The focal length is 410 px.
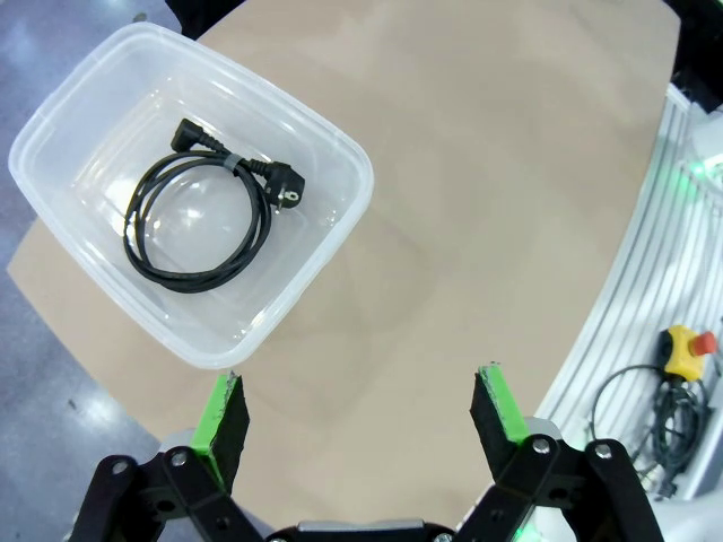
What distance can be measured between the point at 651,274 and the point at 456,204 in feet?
1.479

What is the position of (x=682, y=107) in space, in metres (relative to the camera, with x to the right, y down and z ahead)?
(0.772, -0.409, 0.700)

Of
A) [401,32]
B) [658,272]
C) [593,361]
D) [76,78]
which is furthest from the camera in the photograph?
[658,272]

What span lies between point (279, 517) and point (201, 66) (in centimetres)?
44.1

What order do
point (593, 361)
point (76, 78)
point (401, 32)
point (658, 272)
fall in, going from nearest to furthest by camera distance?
point (76, 78) → point (401, 32) → point (593, 361) → point (658, 272)

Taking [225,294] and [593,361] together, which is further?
[593,361]

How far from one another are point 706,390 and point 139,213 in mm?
954

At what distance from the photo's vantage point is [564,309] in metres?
0.417

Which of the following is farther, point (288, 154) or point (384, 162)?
point (384, 162)

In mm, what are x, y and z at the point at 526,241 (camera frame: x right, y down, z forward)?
(184, -41, 429)

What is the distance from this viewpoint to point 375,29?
47.1cm

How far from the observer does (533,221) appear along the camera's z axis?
17.09 inches

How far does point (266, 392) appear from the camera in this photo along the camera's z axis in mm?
375

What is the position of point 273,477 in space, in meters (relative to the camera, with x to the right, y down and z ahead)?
(-0.084, 0.192, 0.359)

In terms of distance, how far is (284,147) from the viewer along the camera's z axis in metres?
0.374

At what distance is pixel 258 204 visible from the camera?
37.6 centimetres

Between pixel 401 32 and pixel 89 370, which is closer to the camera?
pixel 89 370

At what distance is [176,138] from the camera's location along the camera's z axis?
0.373m

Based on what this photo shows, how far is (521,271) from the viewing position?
1.380 ft

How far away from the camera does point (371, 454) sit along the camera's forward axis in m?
0.371

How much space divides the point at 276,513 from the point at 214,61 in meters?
0.431

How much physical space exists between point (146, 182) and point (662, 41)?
2.997 ft

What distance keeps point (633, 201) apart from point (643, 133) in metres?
0.132
